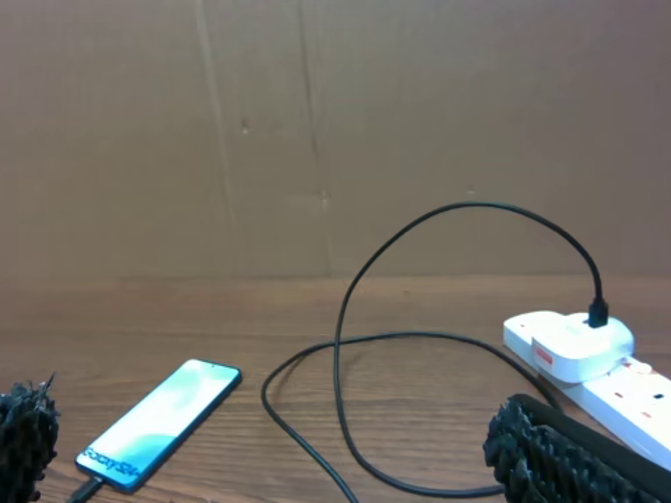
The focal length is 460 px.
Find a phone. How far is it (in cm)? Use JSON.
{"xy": [123, 456], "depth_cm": 37.9}
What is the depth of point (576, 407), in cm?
36.2
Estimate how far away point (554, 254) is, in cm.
56.6
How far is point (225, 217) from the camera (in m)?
0.69
